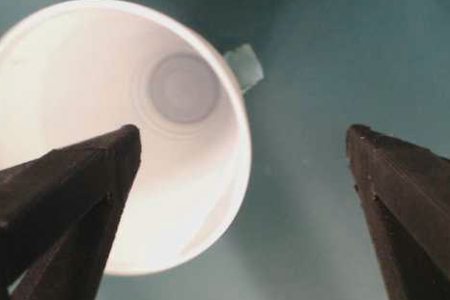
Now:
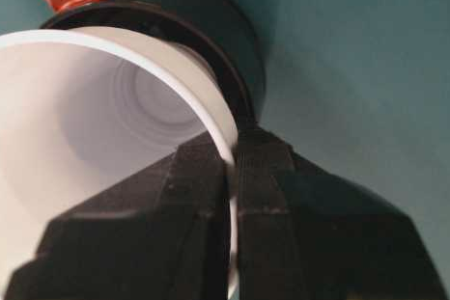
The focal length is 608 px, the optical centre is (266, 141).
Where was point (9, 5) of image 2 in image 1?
out of view
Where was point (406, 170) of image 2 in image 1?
out of view
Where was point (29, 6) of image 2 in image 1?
out of view
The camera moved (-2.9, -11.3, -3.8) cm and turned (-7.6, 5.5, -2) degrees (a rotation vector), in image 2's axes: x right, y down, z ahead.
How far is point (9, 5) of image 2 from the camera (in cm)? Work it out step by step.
Same point in image 1: out of view, so can't triangulate
Depth by eye ≈ 22.5 cm
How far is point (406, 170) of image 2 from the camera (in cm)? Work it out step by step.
Same point in image 1: out of view, so can't triangulate
Depth by eye ≈ 24.1 cm
